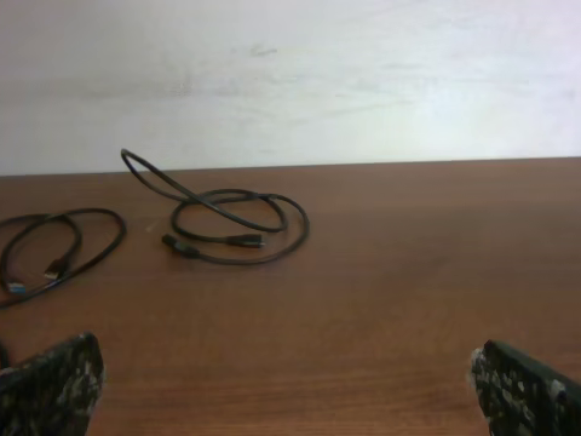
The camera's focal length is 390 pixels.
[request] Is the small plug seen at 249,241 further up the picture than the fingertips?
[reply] yes
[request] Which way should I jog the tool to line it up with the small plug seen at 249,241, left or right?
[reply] left
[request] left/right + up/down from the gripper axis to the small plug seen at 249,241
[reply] left by 2.1 inches, down by 5.7 inches
